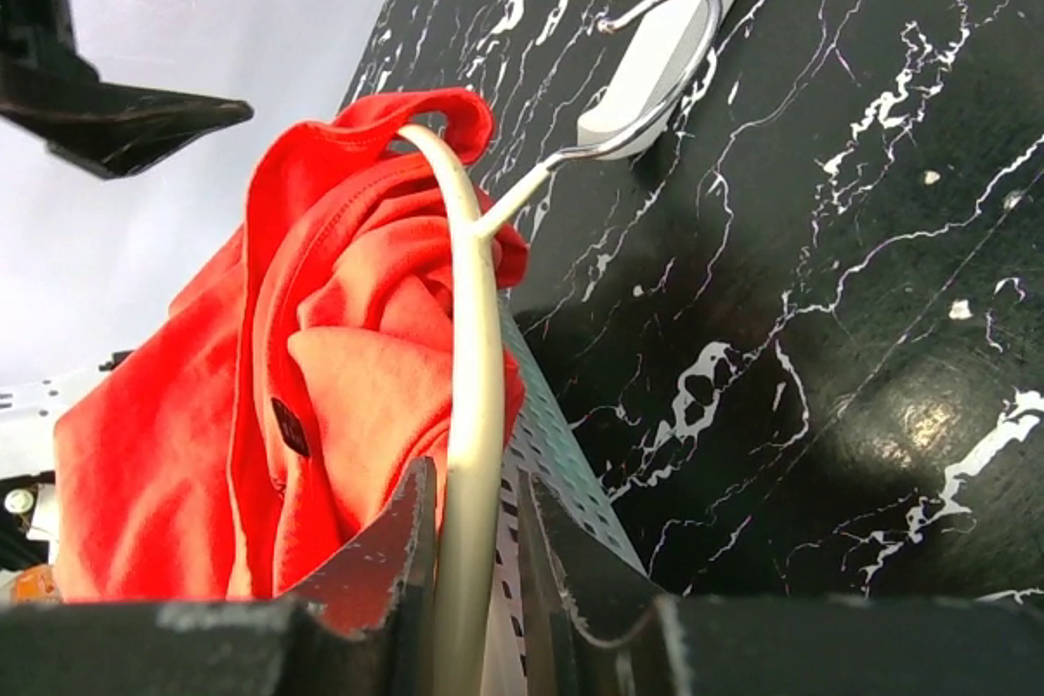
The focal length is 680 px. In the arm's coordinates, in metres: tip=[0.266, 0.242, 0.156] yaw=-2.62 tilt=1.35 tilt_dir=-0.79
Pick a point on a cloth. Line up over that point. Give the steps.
Cloth: at (252, 438)
Going straight down, the gripper lands at: (804, 541)
Offset right in the picture ≈ -0.113 m
Offset up in the picture ≈ 0.035 m
Picture right, in the arm's axes = (cos(yaw), sin(yaw)) = (cos(-2.62), sin(-2.62)) = (-0.867, -0.498)
Picture up, in the arm's axes = (-sin(yaw), cos(yaw)) = (0.498, -0.867)
Move = offset right × picture right + offset up × picture up = -0.113 × (-0.867, -0.498) + 0.035 × (0.498, -0.867) = (0.115, 0.026) m
Target = tip + move = (0.266, 0.242) + (0.115, 0.026) = (0.381, 0.268) m
Length of the move = √(0.115² + 0.026²) = 0.118 m
Lined up already (within 0.02 m)? 0.118 ≥ 0.02, so no
